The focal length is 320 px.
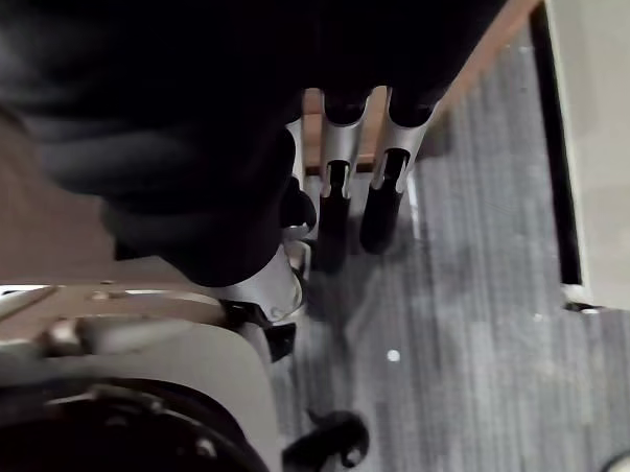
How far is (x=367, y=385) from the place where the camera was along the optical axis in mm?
664

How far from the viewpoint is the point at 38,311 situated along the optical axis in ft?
0.269

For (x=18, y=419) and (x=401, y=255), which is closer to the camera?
(x=18, y=419)

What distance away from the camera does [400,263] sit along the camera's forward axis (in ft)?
2.236

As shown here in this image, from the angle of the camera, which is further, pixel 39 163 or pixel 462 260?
pixel 462 260

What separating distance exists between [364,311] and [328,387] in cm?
18.0

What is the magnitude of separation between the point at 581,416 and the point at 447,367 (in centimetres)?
30.9

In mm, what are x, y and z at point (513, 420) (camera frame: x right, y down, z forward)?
(422, 392, 666)

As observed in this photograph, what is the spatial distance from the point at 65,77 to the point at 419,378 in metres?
0.751

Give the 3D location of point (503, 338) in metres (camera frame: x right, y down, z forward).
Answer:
(0.398, 0.219, 0.675)

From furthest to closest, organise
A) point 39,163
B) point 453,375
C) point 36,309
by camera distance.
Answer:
1. point 453,375
2. point 36,309
3. point 39,163

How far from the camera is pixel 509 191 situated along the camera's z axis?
0.687m

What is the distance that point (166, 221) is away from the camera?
0.200 ft

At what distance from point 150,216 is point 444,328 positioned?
717 mm

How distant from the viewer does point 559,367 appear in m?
0.674

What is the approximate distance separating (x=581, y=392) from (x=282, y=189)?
90.0cm

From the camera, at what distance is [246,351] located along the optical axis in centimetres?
8.7

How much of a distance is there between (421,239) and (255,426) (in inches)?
25.47

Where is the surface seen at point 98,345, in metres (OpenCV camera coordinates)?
(-0.054, 0.027, 0.075)

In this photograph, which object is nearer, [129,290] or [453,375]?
[129,290]

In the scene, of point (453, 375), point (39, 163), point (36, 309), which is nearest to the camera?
point (39, 163)

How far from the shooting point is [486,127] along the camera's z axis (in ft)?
2.291

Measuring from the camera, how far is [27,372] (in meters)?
0.069
